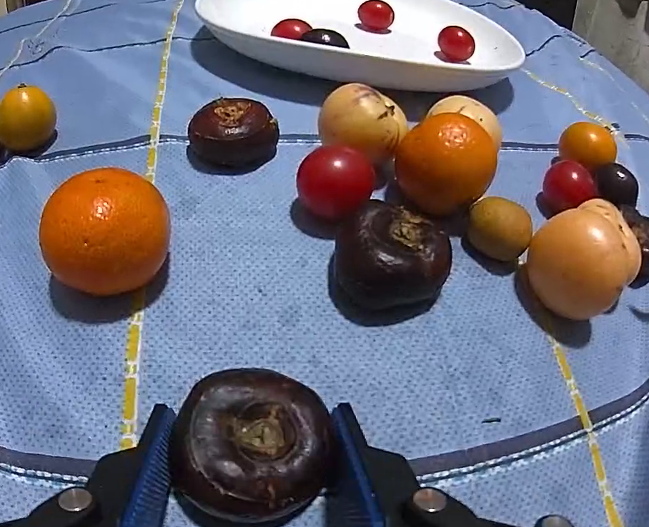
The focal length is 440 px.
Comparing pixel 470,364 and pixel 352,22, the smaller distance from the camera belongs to pixel 470,364.
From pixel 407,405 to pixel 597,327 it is 10.1 centimetres.
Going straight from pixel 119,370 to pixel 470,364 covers 12.0 centimetres.
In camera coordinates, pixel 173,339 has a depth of 13.9 centimetres.
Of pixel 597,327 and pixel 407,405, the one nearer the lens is pixel 407,405.
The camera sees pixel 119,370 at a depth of 12.8 centimetres.
